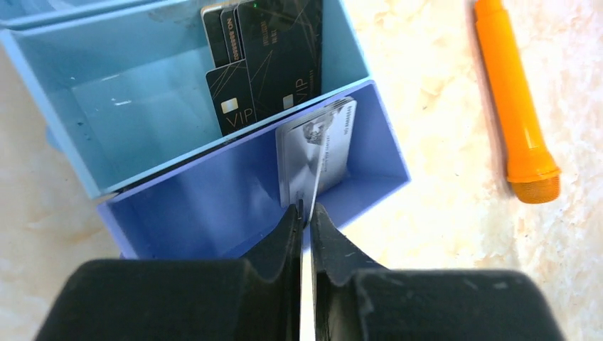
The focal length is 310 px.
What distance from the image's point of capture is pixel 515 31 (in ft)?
1.241

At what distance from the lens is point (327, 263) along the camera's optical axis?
0.078 meters

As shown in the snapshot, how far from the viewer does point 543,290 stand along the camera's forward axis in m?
0.389

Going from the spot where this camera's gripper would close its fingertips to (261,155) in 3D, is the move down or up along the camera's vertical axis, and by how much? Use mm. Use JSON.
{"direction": "up", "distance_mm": 30}

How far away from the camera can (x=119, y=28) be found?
0.499 feet

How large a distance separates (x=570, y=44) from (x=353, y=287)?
1.882 ft

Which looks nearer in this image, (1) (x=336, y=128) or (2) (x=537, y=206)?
(1) (x=336, y=128)

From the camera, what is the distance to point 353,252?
0.086 meters

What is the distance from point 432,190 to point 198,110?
0.771 feet

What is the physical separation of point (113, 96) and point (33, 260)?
10.9 centimetres

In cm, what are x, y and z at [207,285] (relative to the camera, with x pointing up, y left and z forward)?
(-1.2, 1.0, 3.2)

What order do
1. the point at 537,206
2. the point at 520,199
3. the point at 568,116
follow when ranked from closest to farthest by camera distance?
the point at 520,199 → the point at 537,206 → the point at 568,116

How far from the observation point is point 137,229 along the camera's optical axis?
17.5cm

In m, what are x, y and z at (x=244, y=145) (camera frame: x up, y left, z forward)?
(0.018, 0.045, 0.225)

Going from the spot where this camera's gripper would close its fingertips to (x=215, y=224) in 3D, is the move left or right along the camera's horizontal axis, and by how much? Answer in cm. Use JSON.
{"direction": "left", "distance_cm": 6.5}

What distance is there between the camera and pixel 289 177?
19.4 centimetres

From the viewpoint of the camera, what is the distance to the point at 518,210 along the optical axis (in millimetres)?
371

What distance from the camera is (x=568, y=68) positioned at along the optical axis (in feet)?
1.398

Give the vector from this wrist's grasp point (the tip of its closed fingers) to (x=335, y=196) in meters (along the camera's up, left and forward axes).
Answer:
(0.000, -0.021, 0.079)

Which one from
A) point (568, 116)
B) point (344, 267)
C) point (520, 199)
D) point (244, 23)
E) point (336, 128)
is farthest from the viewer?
point (568, 116)

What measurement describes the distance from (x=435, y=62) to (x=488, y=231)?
7.81 inches

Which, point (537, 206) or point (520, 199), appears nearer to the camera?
point (520, 199)

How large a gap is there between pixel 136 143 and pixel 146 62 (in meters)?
0.055

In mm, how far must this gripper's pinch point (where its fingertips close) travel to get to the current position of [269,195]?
92

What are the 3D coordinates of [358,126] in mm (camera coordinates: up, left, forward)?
(31, -36, 217)

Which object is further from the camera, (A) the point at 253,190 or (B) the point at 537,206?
(B) the point at 537,206

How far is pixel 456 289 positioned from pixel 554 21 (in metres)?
0.544
